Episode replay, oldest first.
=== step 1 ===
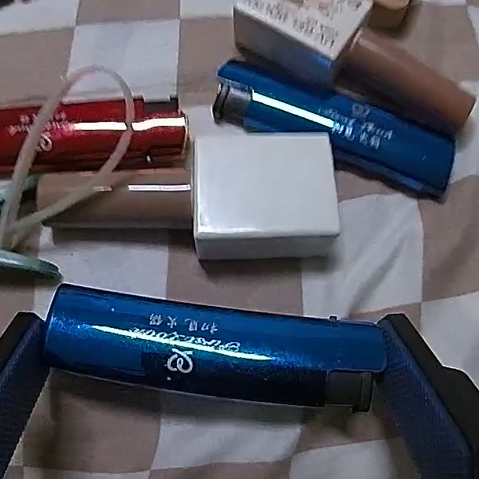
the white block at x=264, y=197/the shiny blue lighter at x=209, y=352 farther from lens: white block
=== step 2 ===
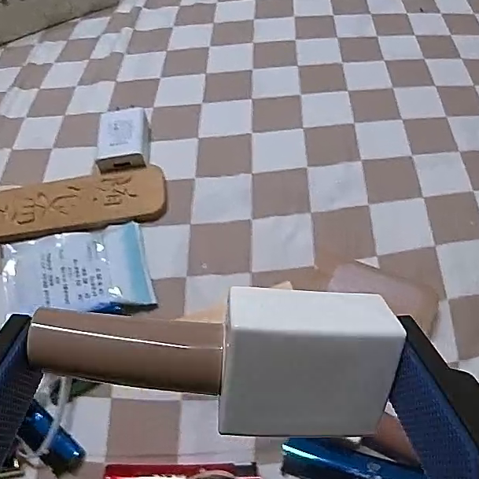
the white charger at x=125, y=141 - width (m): 0.038
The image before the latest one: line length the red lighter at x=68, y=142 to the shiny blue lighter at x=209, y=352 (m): 0.079
